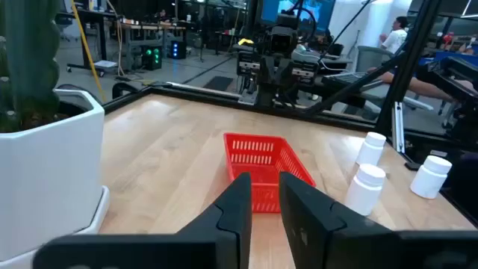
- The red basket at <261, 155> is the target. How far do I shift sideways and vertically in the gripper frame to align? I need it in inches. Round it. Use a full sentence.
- The in-plane displacement from the gripper axis to the red basket at <261, 155> amounts to 1 in right and 5 in down.
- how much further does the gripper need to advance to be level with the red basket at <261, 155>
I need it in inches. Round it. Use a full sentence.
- The forward distance from the fingertips along the approach axis to the red basket at <261, 155> is 12 in.
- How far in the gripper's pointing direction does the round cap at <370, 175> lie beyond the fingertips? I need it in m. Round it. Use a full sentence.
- Counting only the direction the gripper points, the round cap at <370, 175> is ahead of the jaw tips by 0.21 m.
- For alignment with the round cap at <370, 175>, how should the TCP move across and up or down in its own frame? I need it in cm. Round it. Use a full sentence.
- The sideways and vertical offset from the gripper's axis to the round cap at <370, 175> is 17 cm right and 11 cm down.
